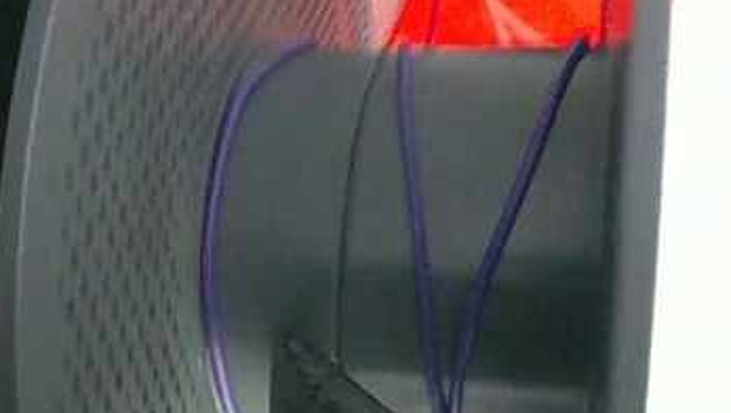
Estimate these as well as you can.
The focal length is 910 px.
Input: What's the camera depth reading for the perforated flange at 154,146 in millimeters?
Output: It's roughly 130 mm from the lens.
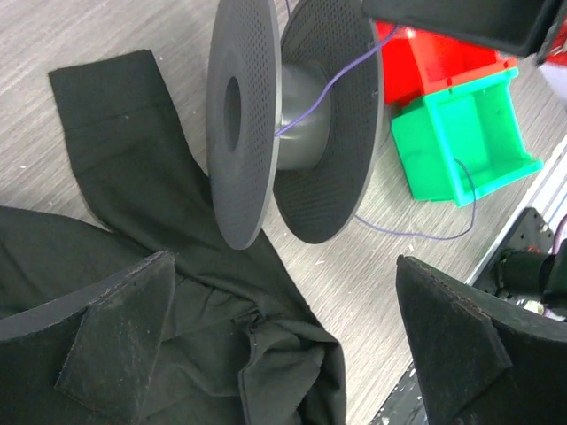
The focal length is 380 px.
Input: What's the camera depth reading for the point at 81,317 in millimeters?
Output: It's roughly 83 mm from the lens.
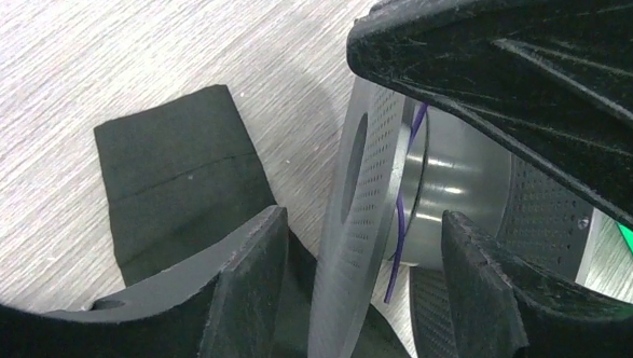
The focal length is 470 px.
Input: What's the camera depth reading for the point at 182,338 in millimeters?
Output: It's roughly 67 mm from the lens.
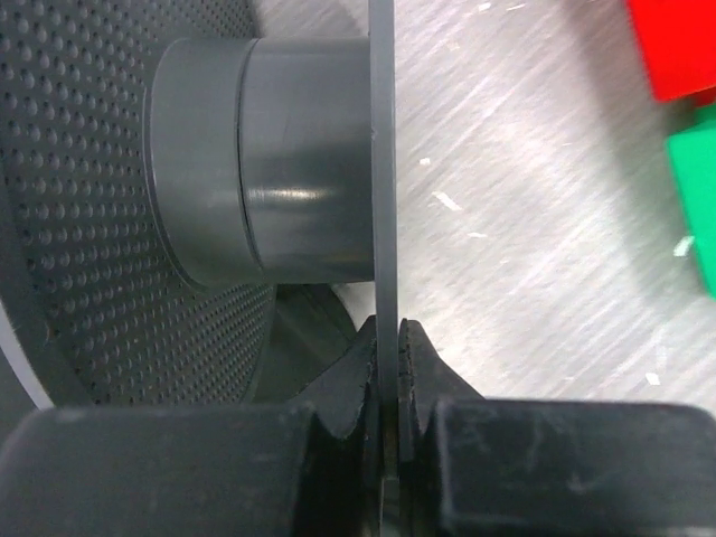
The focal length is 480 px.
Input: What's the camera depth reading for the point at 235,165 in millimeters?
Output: It's roughly 140 mm from the lens.
